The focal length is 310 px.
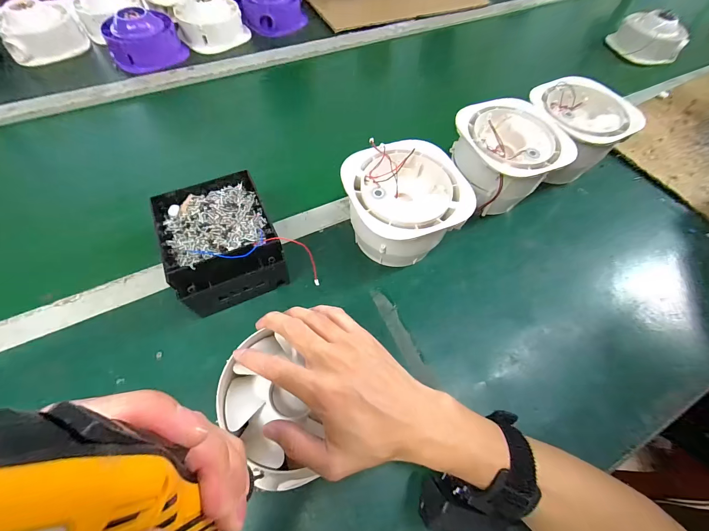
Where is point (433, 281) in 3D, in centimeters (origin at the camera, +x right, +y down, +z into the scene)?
(10.4, 2.1, 40.3)

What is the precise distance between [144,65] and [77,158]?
0.226m

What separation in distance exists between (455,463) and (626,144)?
0.718 metres

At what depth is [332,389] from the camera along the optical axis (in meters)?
0.211

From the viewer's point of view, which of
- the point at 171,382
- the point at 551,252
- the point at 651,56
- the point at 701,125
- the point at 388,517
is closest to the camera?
the point at 388,517

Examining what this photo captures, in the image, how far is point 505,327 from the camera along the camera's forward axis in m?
0.375

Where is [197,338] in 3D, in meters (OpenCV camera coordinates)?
(-0.185, 0.086, 0.359)

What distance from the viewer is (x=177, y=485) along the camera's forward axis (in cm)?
9.1

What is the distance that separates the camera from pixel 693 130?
0.648m

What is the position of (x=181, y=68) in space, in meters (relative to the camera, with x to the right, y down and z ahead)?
(-0.349, -0.399, 0.619)

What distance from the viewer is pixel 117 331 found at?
352mm

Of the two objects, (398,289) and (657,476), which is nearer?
(398,289)

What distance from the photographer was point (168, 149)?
0.639 m

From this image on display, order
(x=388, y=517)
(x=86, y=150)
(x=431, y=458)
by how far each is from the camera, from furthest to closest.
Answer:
(x=86, y=150) → (x=388, y=517) → (x=431, y=458)

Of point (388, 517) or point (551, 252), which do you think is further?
point (551, 252)

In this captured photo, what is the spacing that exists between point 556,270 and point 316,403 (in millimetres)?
383

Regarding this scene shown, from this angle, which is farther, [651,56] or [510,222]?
[651,56]

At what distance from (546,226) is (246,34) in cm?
73.7

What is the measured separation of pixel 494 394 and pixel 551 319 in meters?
0.127

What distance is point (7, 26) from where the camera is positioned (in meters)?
0.563

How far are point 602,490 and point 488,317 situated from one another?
183 millimetres

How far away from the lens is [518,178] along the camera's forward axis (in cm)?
38.4

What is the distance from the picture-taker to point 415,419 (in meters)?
0.215
